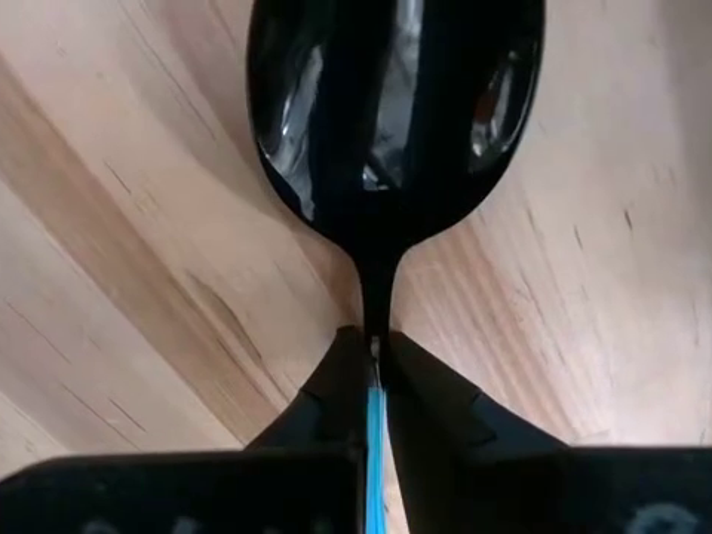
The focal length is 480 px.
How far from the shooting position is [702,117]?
0.078 m

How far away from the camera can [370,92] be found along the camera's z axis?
2.80 inches

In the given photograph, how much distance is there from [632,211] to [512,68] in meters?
0.036

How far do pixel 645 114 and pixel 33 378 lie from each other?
5.03 inches

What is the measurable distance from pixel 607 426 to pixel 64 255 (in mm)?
123

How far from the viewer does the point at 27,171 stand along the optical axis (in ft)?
0.255

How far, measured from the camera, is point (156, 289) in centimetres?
9.1

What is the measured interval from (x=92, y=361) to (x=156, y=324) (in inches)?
0.72

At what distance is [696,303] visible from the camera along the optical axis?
0.096 m

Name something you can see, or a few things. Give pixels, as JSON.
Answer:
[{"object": "teal handle", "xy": [374, 457]}]

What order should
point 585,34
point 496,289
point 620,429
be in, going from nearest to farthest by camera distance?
point 585,34 → point 496,289 → point 620,429

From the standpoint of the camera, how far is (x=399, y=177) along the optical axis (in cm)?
7.7

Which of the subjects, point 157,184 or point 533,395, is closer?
point 157,184

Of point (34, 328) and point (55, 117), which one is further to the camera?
point (34, 328)

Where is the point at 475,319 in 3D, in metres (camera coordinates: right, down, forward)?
(0.024, 0.010, 0.097)

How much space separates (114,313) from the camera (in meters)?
0.093

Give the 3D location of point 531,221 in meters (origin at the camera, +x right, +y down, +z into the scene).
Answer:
(0.031, -0.008, 0.086)

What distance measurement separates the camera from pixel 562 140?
0.079m
